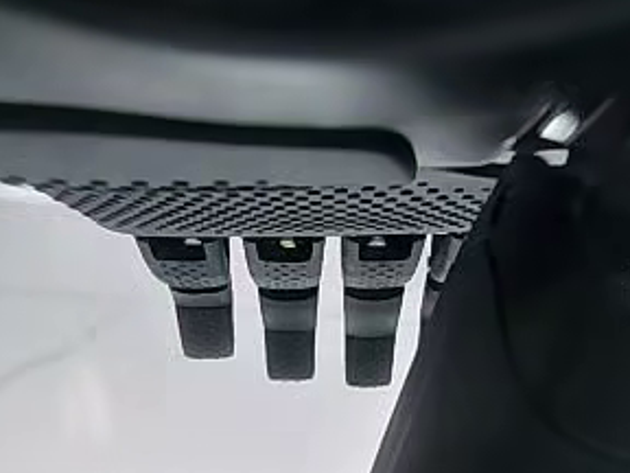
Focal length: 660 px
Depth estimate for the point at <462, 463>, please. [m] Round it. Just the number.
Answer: 0.06
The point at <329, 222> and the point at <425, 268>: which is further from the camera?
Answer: point at <425, 268>
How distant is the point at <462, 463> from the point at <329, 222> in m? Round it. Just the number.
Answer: 0.05
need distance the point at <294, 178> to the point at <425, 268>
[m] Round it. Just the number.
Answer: 0.13
